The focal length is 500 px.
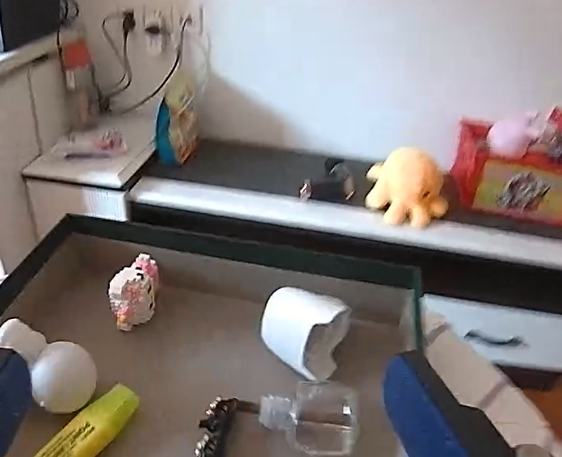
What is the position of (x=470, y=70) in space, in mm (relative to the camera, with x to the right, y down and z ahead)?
(523, -417, 1234)

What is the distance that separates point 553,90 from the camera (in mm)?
1212

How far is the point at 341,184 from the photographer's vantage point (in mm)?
1176

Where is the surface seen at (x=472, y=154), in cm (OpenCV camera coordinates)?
(47.7, -17.8, 115.7)

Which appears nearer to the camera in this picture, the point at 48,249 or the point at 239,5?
the point at 48,249

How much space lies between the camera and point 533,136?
1138 millimetres

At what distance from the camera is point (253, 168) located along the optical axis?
1.301 m

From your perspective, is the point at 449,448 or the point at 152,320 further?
the point at 152,320

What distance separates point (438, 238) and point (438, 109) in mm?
417

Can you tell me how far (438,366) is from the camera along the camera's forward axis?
35.0cm

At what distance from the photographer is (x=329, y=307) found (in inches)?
12.46

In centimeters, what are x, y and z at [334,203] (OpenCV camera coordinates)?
(12.8, -6.0, 117.6)

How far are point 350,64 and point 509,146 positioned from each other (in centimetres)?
47.0

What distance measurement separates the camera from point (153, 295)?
36.3 centimetres

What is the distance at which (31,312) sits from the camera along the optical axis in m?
0.330

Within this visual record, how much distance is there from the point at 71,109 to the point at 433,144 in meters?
1.041

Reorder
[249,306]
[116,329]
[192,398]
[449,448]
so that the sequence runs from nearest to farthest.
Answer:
[449,448] → [192,398] → [116,329] → [249,306]

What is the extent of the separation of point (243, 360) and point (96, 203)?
936mm

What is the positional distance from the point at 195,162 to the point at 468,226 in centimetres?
71.9

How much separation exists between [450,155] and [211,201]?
70.3 cm

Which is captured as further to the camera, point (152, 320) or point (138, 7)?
point (138, 7)

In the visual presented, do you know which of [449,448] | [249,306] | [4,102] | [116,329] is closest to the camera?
[449,448]

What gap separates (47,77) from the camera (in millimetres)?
1193
